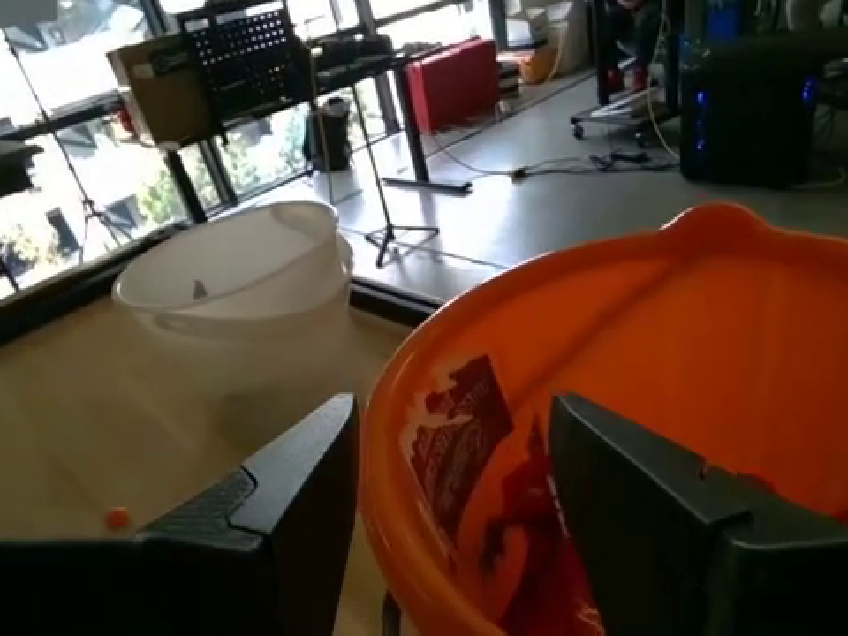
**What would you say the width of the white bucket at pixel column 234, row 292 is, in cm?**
12.5 cm

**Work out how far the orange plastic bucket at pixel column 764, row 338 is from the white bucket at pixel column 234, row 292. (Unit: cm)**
24.6 cm

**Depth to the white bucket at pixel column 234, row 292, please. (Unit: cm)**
30.8 cm

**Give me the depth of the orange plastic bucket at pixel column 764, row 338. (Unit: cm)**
19.8 cm

